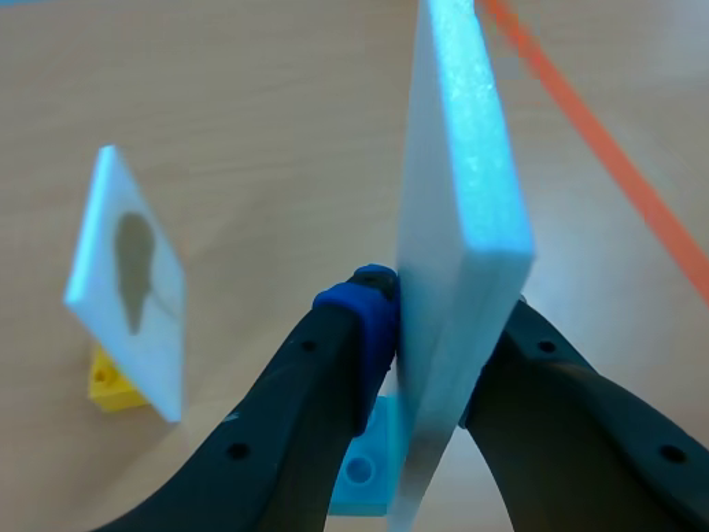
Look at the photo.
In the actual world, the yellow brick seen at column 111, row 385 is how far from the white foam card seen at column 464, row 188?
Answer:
around 241 mm
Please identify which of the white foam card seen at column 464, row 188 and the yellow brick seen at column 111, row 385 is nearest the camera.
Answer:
the white foam card
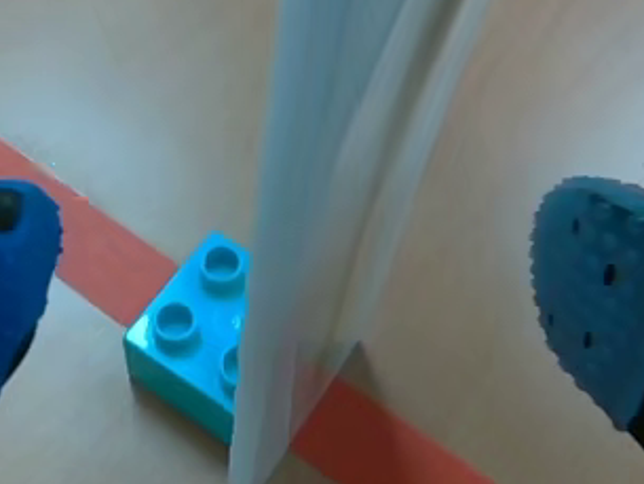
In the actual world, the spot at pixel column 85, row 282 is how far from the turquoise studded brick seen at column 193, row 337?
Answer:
around 40 mm
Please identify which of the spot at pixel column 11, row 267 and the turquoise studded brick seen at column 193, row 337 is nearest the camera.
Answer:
the spot at pixel column 11, row 267
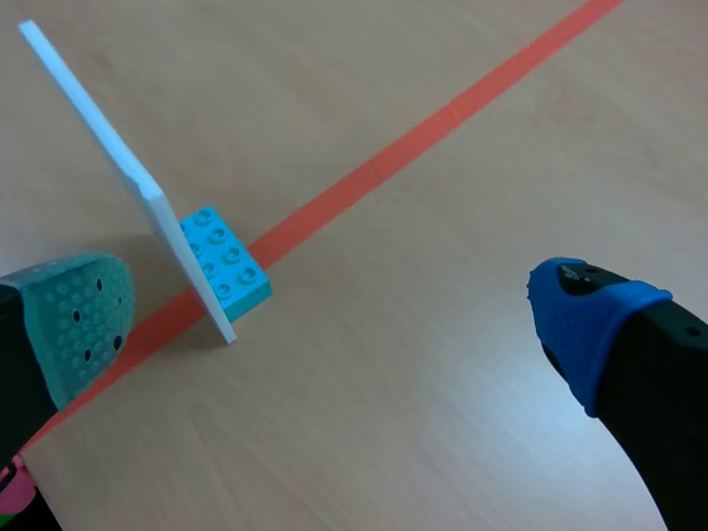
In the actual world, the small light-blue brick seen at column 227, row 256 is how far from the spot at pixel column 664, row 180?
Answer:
around 296 mm
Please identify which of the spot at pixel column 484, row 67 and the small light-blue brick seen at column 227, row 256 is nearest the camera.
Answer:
the small light-blue brick seen at column 227, row 256
